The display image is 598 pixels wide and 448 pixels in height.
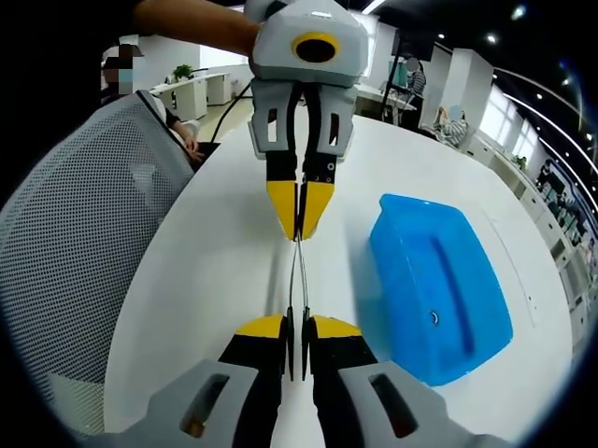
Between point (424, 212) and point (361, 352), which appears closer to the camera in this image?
point (361, 352)

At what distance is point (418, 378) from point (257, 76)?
23.6cm

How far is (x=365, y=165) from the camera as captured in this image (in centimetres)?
32.5

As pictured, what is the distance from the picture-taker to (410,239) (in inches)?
8.15

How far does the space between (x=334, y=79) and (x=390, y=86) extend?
1813 mm

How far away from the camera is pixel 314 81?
11.9 cm

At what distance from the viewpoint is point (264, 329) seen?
87mm

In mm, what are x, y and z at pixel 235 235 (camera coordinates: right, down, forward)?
(-64, 7, 188)

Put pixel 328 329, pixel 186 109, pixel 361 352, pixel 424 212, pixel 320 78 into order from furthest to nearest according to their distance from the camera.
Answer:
pixel 186 109 → pixel 424 212 → pixel 320 78 → pixel 328 329 → pixel 361 352

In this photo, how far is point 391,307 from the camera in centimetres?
14.0

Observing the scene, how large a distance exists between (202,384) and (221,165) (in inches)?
11.30

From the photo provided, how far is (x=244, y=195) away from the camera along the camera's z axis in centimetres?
23.1

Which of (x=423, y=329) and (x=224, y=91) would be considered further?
(x=224, y=91)

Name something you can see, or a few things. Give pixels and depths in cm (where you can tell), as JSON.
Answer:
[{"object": "mesh chair", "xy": [85, 234]}, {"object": "container", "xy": [467, 271], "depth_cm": 15.6}]

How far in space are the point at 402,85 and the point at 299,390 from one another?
1.95 m

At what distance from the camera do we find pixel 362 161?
334mm

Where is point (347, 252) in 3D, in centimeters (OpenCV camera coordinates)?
(4.6, 2.4, 19.0)

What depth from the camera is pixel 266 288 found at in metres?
0.15
